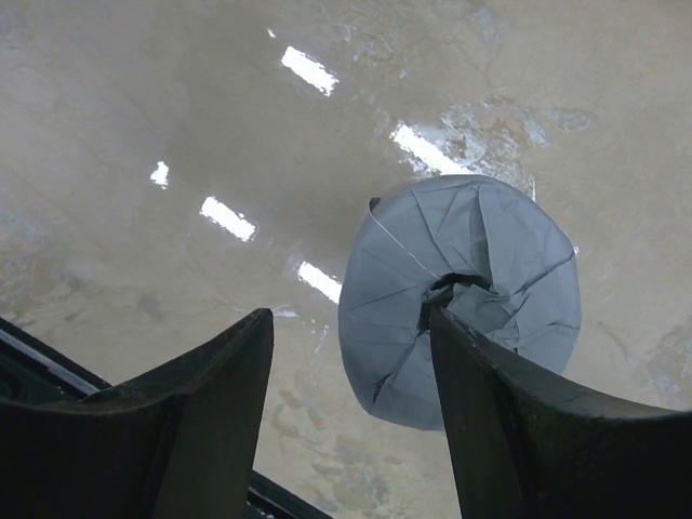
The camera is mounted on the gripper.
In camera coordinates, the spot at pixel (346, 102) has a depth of 266 millimeters.
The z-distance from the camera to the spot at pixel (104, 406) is 64 millimeters.
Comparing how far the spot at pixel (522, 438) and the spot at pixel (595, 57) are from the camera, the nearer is the spot at pixel (522, 438).
